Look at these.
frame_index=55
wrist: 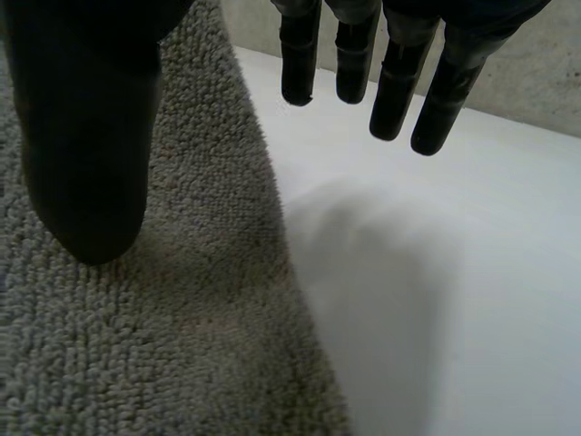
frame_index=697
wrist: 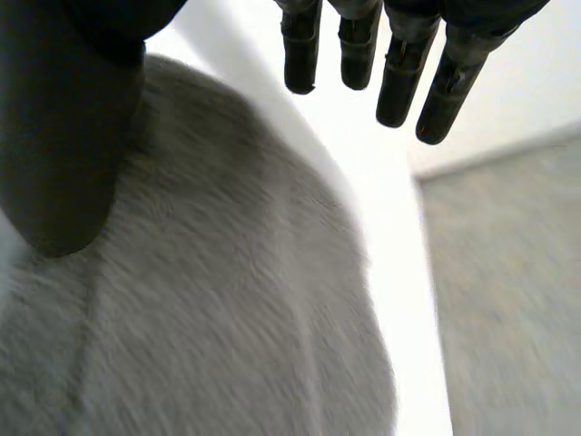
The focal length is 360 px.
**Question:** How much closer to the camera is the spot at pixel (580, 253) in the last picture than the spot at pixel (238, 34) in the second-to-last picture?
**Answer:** 18.5 cm

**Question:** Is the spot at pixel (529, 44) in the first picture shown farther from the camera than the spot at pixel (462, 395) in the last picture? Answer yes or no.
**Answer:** No

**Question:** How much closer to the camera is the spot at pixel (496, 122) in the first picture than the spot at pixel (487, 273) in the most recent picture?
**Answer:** 15.5 cm

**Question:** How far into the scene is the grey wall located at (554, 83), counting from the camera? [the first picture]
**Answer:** 49.7 cm

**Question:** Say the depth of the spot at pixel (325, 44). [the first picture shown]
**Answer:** 67.7 cm

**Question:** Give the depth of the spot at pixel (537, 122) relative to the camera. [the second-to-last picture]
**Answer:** 52.3 cm

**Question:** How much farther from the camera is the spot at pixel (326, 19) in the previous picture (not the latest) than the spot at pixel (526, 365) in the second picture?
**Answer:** 9.4 cm

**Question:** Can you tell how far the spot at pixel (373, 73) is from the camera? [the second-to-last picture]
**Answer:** 63.8 cm

